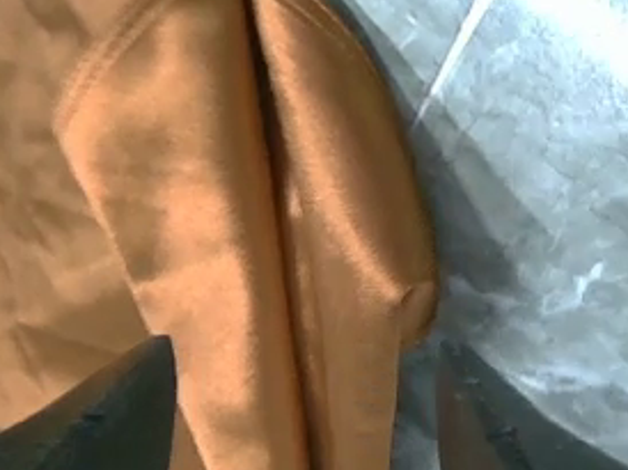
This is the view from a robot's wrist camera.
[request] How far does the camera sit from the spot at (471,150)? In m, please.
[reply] 0.200
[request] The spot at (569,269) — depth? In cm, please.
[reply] 19.1
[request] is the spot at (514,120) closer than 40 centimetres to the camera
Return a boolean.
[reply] True
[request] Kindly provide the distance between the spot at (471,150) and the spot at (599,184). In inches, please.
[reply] 1.2
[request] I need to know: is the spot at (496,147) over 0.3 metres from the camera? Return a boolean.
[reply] False
